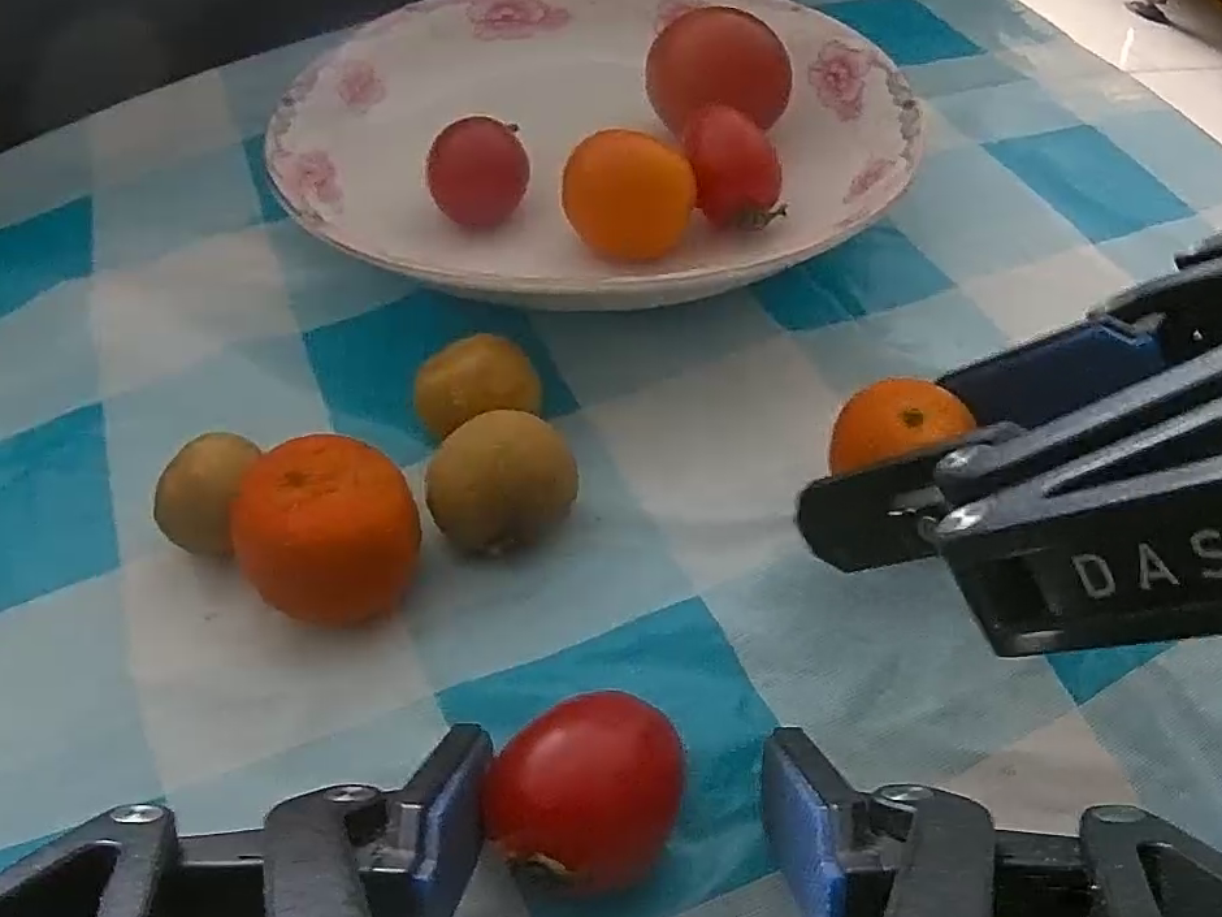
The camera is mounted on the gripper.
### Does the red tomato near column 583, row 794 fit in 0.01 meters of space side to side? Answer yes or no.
No

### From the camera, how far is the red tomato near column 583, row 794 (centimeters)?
13.6

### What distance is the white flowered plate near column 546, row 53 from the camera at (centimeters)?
30.3

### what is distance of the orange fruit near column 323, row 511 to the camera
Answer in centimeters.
16.9

